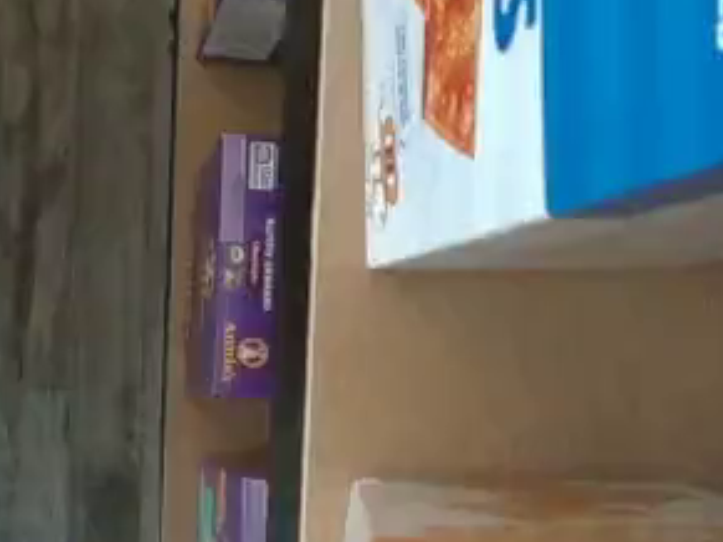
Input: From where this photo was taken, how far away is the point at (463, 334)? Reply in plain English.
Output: Around 33.3 cm.
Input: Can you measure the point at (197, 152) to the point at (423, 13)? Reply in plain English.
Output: Looks like 72.4 cm.
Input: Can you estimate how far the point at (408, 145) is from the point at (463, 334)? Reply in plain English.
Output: I'd say 6.3 cm.
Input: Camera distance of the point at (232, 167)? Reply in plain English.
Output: 78.4 cm or so.
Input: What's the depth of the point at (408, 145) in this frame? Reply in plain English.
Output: Depth: 28.4 cm.
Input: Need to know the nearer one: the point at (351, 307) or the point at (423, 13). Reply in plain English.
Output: The point at (423, 13) sits closer.
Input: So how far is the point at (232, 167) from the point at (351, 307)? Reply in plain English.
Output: 46.5 cm
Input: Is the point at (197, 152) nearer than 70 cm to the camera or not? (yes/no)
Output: no
